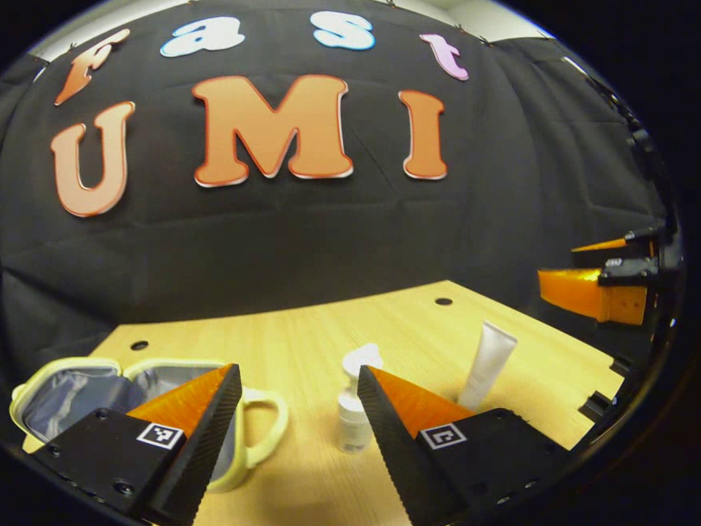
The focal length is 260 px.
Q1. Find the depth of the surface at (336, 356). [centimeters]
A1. It's 51.0 cm away.

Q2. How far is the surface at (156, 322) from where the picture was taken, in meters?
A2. Estimated at 0.578 m.

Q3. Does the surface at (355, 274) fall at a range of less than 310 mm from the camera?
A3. no

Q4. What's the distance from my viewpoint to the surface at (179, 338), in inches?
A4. 21.1 in.

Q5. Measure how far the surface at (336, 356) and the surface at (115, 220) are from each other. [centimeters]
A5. Estimated: 67.1 cm.

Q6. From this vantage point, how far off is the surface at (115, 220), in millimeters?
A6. Its depth is about 436 mm.

